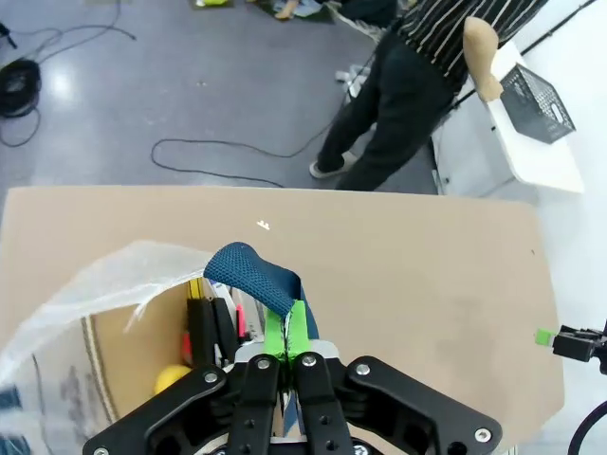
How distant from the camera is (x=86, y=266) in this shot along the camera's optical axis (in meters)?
0.418

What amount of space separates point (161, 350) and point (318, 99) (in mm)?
1772

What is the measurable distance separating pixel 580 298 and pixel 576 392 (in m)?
0.421

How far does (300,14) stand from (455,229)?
214.9 cm

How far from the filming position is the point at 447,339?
0.584 m

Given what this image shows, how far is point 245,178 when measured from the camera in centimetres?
157.3

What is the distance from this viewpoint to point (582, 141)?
1109 millimetres

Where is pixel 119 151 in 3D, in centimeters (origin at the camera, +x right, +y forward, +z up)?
(-85.1, 140.3, 37.5)

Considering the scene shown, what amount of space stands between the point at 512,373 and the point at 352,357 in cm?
41.7

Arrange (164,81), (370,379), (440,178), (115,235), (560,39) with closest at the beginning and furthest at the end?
1. (370,379)
2. (115,235)
3. (560,39)
4. (164,81)
5. (440,178)

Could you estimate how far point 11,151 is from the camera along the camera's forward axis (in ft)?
3.967

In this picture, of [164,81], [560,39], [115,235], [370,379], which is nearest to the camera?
[370,379]

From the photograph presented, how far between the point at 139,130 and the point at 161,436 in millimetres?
1673

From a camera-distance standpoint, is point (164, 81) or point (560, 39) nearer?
point (560, 39)

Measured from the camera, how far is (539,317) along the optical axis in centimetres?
70.3

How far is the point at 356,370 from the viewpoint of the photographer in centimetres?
10.0

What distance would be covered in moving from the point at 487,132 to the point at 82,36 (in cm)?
241.0

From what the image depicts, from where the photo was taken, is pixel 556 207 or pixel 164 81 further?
pixel 164 81

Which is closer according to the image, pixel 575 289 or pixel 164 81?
pixel 575 289

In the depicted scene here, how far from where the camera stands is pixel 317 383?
0.094m

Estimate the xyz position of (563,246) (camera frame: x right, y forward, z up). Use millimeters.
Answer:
(1174, 1236, -66)

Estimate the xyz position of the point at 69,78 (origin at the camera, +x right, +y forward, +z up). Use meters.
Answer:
(-1.263, 1.420, 0.834)

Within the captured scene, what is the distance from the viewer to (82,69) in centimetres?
146.1
